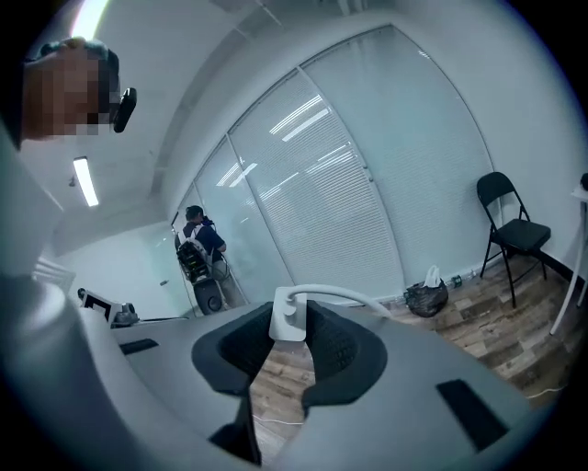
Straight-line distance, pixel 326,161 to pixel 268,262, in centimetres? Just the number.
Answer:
130.0
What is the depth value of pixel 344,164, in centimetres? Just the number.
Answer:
102.0
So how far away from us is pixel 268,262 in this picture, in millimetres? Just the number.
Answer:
1700
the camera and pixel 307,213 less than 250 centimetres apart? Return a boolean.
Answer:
true
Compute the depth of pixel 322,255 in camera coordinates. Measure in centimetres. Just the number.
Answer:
132.4
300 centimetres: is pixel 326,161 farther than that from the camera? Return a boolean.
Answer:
false
